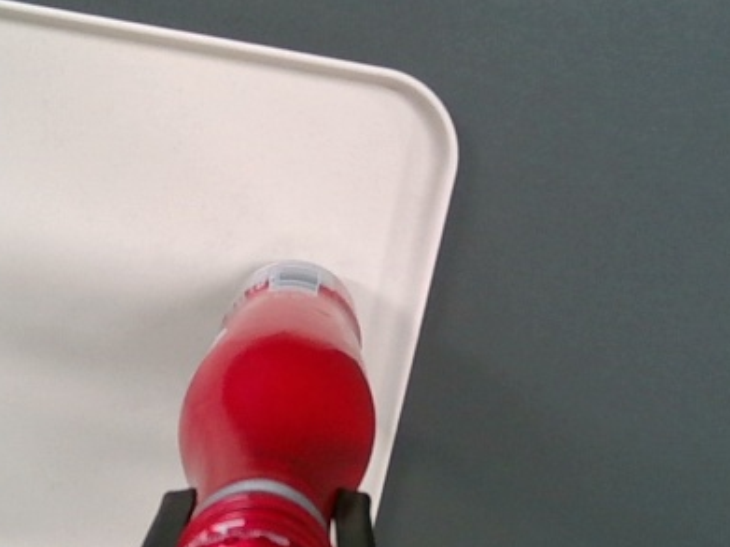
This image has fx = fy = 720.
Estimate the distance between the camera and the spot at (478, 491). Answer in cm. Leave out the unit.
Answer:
33.4
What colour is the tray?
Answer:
White or off-white
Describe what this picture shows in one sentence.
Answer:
A red bottle is between the dark fingers of a gripper, over the corner of a white tray on a dark grey surface.
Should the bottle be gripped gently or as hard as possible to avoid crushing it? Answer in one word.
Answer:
Gently
